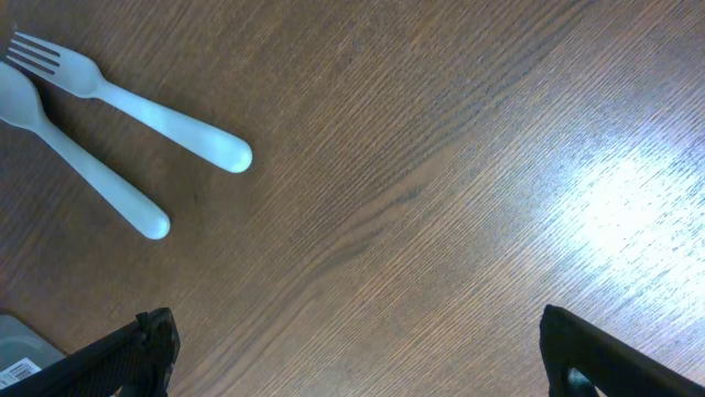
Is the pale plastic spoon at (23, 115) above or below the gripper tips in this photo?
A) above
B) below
A)
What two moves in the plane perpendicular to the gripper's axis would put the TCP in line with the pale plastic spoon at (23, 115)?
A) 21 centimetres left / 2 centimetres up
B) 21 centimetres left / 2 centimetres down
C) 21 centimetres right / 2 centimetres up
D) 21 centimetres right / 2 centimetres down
A)
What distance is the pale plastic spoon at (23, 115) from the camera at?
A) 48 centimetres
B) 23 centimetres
B)
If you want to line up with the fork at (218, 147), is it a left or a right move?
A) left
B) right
A)
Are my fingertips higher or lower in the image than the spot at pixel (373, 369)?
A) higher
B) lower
A)
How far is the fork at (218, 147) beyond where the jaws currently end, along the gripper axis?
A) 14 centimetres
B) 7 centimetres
A)
